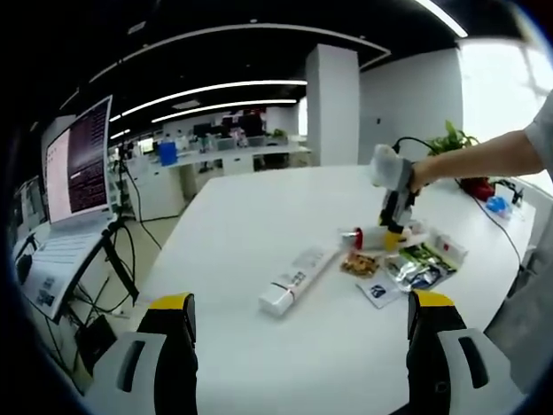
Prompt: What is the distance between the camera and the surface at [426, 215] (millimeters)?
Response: approx. 454 mm

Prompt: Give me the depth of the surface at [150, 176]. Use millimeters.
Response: approx. 2139 mm

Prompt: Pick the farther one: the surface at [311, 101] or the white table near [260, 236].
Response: the surface at [311, 101]

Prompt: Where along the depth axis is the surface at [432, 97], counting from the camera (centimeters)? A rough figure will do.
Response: approx. 154 cm

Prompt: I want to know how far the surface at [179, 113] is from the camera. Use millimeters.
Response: approx. 4773 mm

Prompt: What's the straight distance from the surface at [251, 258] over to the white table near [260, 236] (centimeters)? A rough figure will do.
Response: approx. 9 cm

